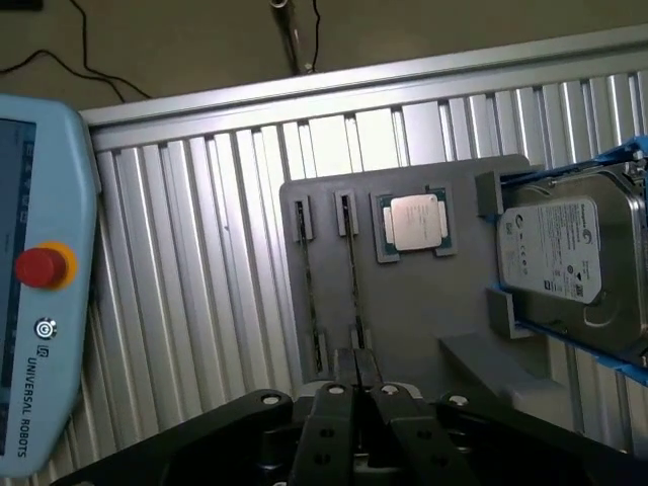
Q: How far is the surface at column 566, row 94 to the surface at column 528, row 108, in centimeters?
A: 3.5 centimeters
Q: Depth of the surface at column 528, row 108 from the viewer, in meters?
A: 0.333 meters
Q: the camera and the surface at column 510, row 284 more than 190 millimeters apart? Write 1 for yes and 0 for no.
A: 1
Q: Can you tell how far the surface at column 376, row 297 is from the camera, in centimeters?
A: 33.2 centimeters
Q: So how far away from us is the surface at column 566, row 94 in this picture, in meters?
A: 0.333 meters
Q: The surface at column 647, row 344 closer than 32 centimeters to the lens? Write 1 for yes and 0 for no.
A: 1
